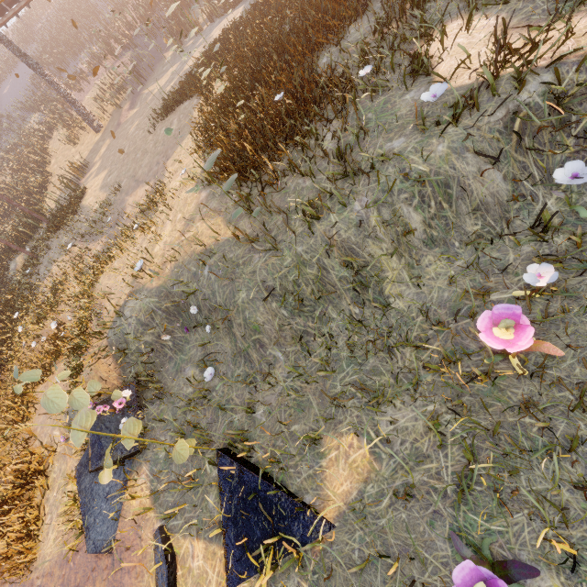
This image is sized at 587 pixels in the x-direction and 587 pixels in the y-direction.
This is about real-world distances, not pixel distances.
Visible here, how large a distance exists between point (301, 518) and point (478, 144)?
14.3 ft

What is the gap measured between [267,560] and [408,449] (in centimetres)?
194

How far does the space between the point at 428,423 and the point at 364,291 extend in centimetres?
166

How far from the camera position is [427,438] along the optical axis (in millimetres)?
2863

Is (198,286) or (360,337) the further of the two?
(198,286)

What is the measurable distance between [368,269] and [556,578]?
2780mm

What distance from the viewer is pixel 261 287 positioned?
383 centimetres

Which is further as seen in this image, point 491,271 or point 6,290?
point 6,290

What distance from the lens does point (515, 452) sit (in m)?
2.47

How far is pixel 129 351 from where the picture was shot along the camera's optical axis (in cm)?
561

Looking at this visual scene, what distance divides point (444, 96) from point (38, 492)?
9.96m

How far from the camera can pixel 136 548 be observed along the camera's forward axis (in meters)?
4.17

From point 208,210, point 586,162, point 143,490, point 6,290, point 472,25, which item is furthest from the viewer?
point 6,290

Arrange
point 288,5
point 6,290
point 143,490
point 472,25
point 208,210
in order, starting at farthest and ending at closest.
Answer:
point 6,290, point 288,5, point 208,210, point 143,490, point 472,25

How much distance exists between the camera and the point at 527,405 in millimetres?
2455

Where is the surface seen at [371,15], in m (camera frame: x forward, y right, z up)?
(5.70, 1.52, 5.40)

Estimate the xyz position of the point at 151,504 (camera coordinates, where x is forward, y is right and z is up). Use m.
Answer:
(4.38, -2.11, -3.15)

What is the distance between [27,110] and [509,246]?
4850cm

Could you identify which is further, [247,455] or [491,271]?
[247,455]

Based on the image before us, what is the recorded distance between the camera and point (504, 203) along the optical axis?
10.8 feet

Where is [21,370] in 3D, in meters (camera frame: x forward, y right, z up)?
(9.46, -8.77, -2.47)

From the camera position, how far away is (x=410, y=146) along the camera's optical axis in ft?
10.9

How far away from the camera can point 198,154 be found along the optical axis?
7879 mm
